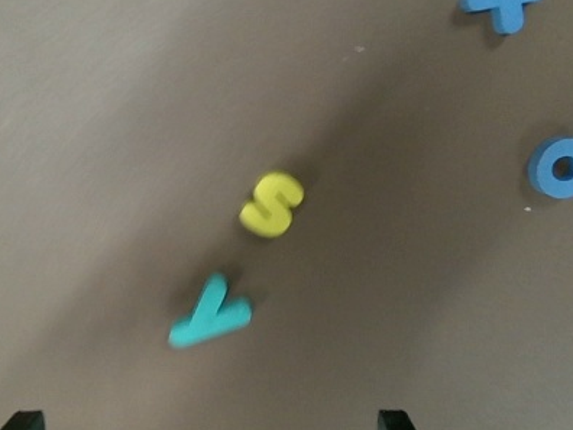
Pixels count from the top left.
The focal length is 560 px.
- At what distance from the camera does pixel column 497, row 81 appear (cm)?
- 23 cm.
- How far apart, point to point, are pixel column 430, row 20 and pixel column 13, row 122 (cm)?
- 16 cm.
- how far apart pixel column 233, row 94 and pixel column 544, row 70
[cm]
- 13 cm.
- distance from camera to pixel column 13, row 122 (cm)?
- 21 cm.
